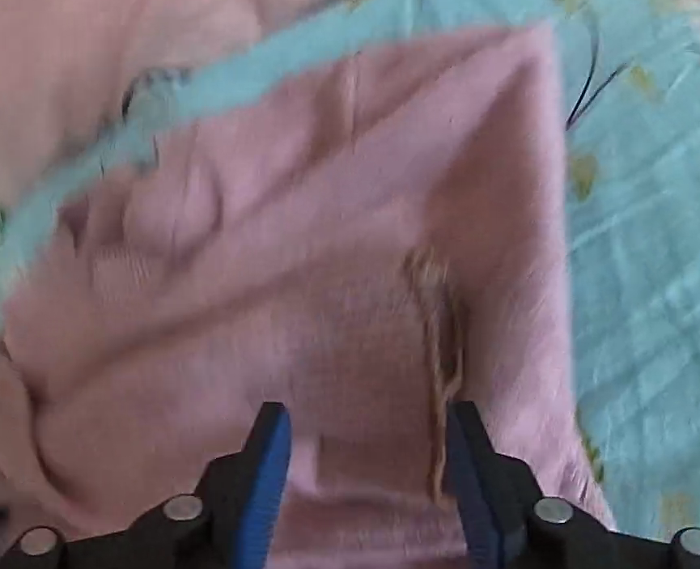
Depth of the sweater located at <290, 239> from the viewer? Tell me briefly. The sweater located at <290, 239> sits 19.5 centimeters from the camera.
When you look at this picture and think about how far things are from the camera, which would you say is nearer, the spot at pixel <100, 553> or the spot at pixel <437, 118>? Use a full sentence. The spot at pixel <100, 553> and the spot at pixel <437, 118> differ in depth, and the closer of them is the spot at pixel <100, 553>.
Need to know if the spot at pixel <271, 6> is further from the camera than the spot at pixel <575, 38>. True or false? true
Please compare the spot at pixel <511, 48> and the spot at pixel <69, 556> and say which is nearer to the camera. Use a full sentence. Measured from the camera, the closer of the spot at pixel <511, 48> and the spot at pixel <69, 556> is the spot at pixel <69, 556>.
